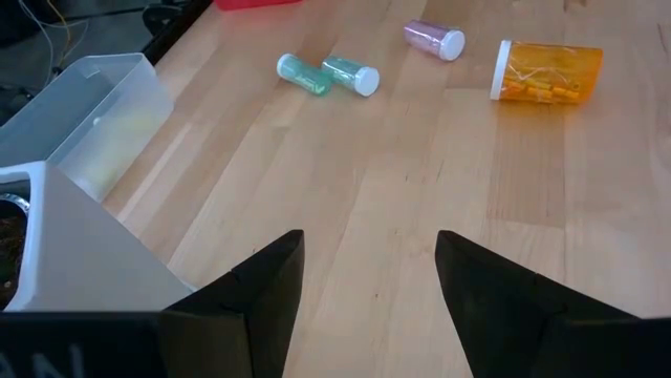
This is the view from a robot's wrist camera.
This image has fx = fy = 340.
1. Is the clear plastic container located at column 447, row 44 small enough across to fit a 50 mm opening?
Yes
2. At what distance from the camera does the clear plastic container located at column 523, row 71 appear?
Approx. 259 mm
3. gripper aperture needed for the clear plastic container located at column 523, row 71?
Approx. 43 mm
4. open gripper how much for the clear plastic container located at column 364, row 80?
Approx. 25 mm
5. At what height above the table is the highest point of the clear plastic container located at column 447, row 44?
Approx. 24 mm
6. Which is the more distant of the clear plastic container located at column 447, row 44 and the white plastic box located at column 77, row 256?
The clear plastic container
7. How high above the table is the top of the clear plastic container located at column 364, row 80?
Approx. 28 mm
